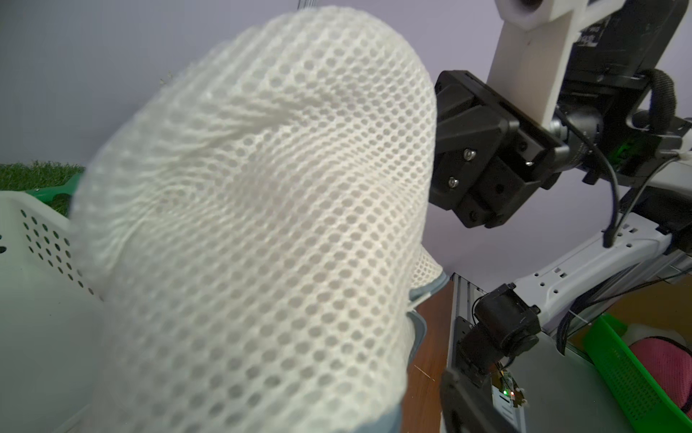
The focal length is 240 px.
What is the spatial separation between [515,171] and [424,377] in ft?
1.105

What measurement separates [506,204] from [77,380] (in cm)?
39.1

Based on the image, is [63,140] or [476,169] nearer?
[476,169]

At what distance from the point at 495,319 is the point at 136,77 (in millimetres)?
748

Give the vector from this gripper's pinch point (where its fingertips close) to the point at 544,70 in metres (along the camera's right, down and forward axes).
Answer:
(0.110, -0.136, 0.039)

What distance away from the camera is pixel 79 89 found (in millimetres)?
402

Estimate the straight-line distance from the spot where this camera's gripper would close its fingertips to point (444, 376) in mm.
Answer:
36

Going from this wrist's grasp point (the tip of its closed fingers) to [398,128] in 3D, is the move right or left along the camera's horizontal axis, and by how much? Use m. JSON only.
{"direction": "right", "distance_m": 0.018}

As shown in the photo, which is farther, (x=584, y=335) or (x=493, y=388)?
(x=584, y=335)

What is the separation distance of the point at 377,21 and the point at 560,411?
2.127 feet

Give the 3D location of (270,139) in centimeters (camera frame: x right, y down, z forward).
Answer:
(-2.1, -2.4, 6.6)

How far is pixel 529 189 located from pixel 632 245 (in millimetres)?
354

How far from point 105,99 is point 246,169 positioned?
0.586 m

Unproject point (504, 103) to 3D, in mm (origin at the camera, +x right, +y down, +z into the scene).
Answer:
(101, -79, 156)

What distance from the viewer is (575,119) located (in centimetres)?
18.3

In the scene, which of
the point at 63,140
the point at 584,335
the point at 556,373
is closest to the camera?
the point at 63,140

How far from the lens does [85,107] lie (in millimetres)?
419

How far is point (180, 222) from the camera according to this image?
6.0cm

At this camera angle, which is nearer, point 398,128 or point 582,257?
point 398,128

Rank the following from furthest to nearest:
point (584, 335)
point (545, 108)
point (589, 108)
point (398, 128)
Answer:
point (584, 335)
point (589, 108)
point (545, 108)
point (398, 128)

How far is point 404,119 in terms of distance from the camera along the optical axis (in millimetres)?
86

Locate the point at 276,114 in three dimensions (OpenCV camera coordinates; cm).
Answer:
(-1.8, -2.9, 6.3)

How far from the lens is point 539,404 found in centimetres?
43.9

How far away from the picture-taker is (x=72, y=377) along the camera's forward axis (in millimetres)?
224

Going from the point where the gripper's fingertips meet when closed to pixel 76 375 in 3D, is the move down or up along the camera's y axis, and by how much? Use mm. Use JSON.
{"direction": "down", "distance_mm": 71}

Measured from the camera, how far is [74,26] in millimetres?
365

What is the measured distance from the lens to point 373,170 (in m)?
0.075
